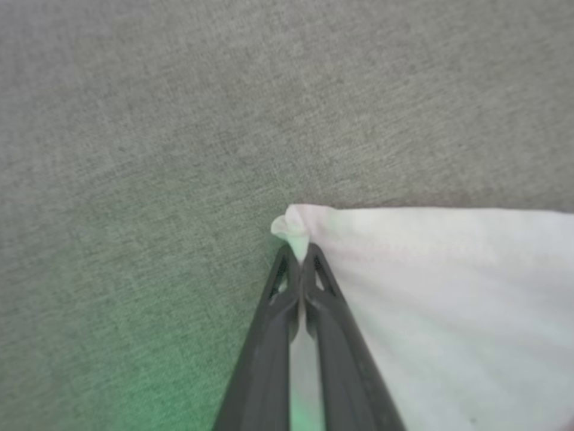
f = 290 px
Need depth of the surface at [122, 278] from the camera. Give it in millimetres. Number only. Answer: 99
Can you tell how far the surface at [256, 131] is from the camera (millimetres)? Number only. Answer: 98
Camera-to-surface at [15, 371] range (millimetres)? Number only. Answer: 101
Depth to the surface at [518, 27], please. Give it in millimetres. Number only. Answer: 100
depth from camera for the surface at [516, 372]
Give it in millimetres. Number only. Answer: 90
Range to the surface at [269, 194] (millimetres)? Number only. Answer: 98
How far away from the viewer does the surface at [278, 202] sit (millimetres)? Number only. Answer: 98
